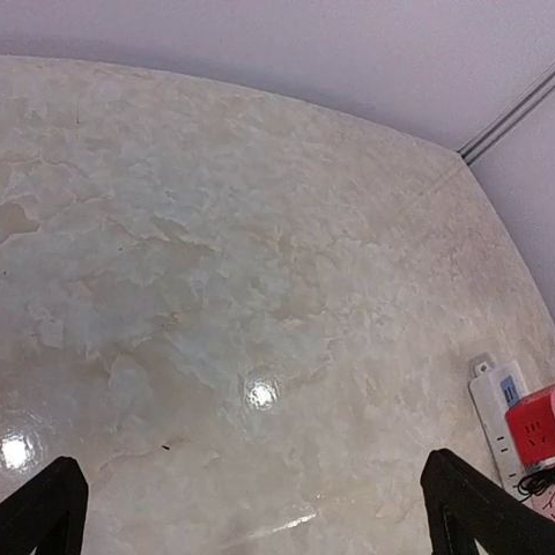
To move the red cube adapter at (550, 422) farther from the middle of the picture, which way would it have to go, left or right?
Answer: right
Turning the photo 90 degrees so its left edge becomes the bottom, would the long white power strip at (496, 387) be below or above the gripper?
Answer: above
Ignoring the half of the frame that the red cube adapter at (550, 422) is in, which half remains to look at, left or right?
Answer: left
